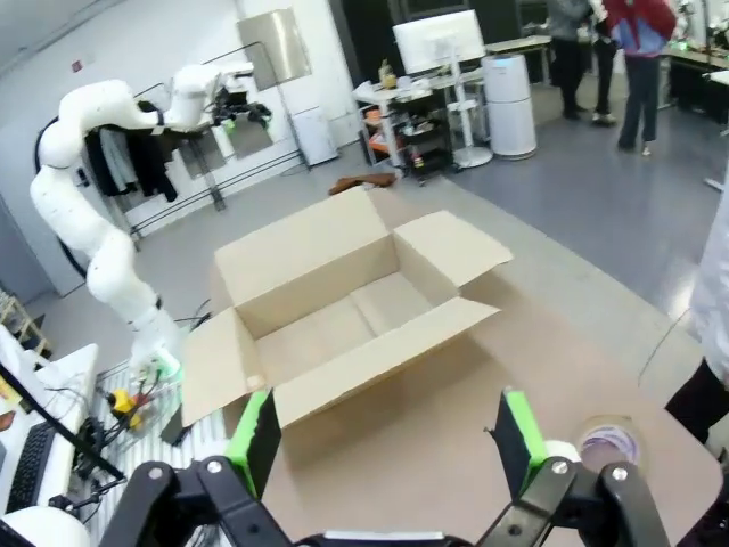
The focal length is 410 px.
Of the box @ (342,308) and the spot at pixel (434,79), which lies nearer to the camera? the box @ (342,308)
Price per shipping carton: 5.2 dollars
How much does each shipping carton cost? Each shipping carton costs 5.2 dollars.
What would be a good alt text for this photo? An open, empty cardboard box sits on a brown tabletop in a lab, with a white robot arm behind it.
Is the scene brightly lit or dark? Brightly lit
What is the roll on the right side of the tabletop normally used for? Taping things, such as sealing boxes
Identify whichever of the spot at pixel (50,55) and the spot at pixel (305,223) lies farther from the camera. the spot at pixel (50,55)
